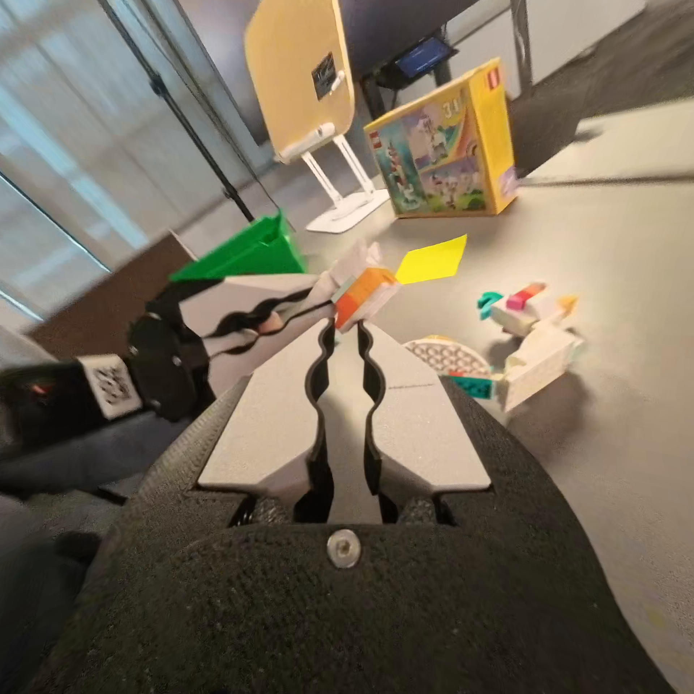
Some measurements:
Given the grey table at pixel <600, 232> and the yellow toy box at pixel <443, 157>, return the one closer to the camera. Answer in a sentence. The nearer one is the grey table.
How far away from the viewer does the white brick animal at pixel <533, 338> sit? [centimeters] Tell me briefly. Around 17.4 centimetres.
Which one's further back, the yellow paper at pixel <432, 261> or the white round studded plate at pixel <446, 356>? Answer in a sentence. I think the yellow paper.
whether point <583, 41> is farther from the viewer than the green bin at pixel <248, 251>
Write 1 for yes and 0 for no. 1
